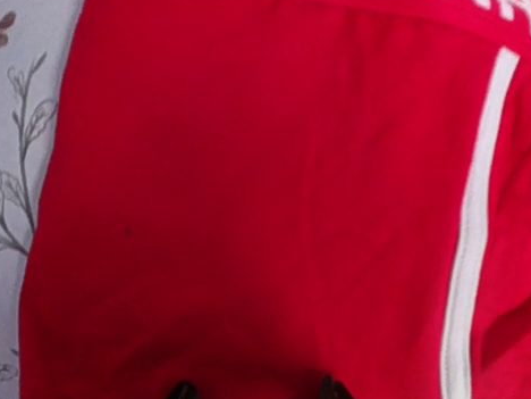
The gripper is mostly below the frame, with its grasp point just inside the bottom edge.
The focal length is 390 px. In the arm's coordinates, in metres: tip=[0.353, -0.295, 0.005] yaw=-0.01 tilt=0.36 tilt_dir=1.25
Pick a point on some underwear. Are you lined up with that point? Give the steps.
Underwear: pixel (337, 160)
Spot straight below the gripper: (259, 396)
Error right in the image ≈ 0.018 m
Error up in the image ≈ 0.061 m
Image right, in the arm's axes = (cos(yaw), sin(yaw)) = (cos(-0.01), sin(-0.01)) = (1.000, -0.010)
Image up, in the arm's axes = (-sin(yaw), cos(yaw)) = (0.010, 1.000)
Move = error right × image right + error up × image up = 0.018 × (1.000, -0.010) + 0.061 × (0.010, 1.000) = (0.019, 0.061) m
Target = tip + move = (0.353, -0.295) + (0.019, 0.061) = (0.372, -0.234) m
Length of the move = √(0.019² + 0.061²) = 0.064 m
Lined up (within 0.02 m)? 0.064 ≥ 0.02, so no
